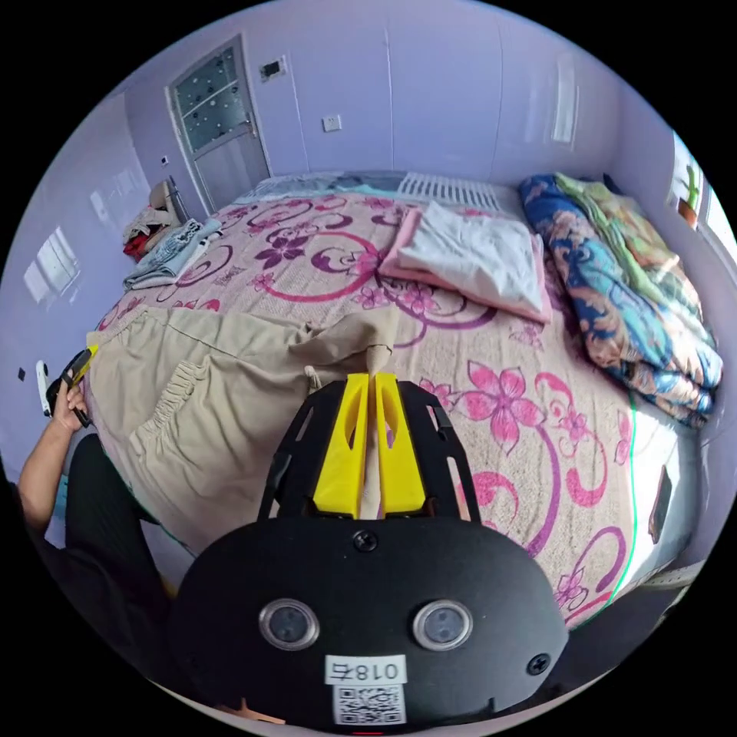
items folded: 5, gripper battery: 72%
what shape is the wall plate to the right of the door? roughly square
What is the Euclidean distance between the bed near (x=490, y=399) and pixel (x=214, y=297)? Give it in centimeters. About 50.9 cm.
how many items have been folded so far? 5 items
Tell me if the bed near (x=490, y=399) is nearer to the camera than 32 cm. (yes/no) Yes.
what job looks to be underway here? Someone seems to be folding a pair of beige pants with two hand-held grippers.
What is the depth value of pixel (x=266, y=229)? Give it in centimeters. About 47.8 cm.
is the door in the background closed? Yes, the door looks shut.
